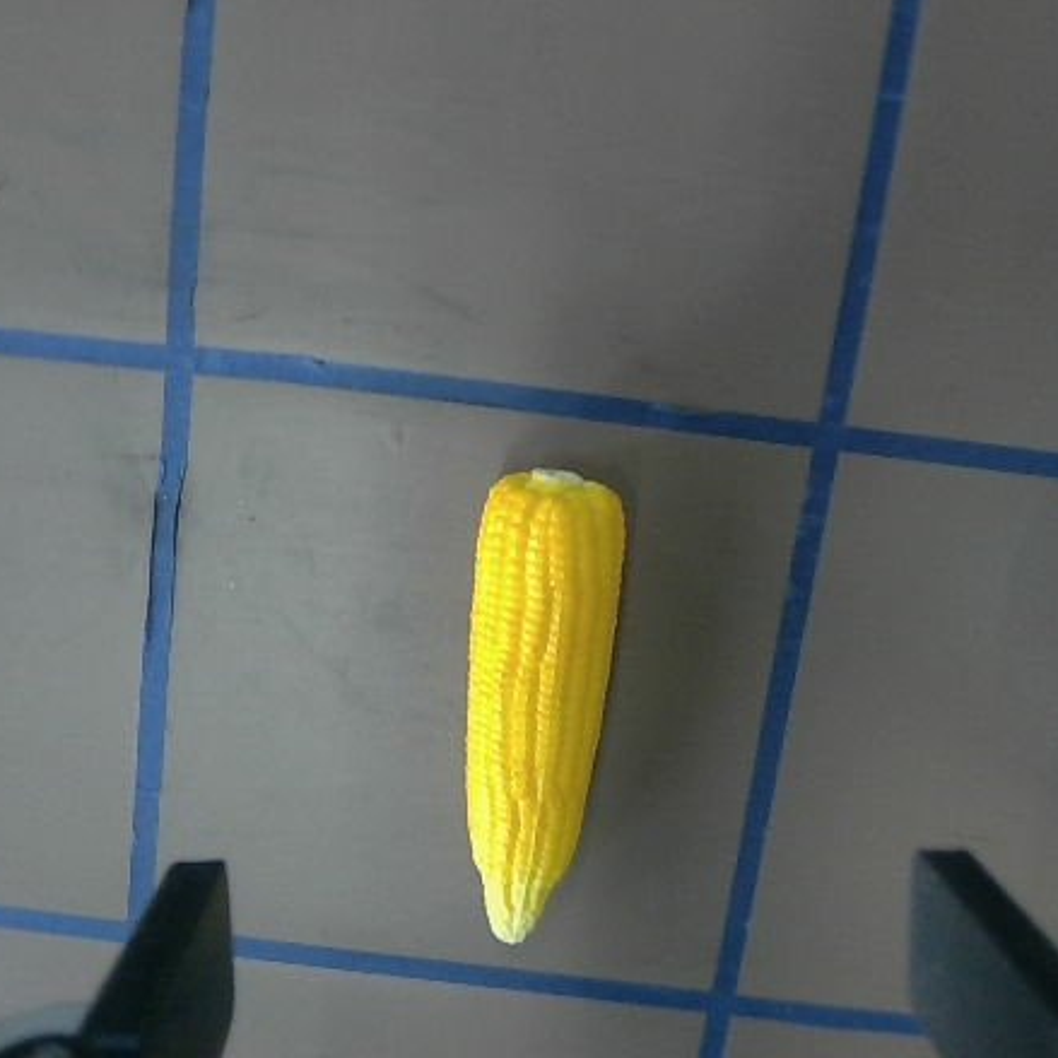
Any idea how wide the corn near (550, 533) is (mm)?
47 mm

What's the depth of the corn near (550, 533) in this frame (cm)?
37.4 cm

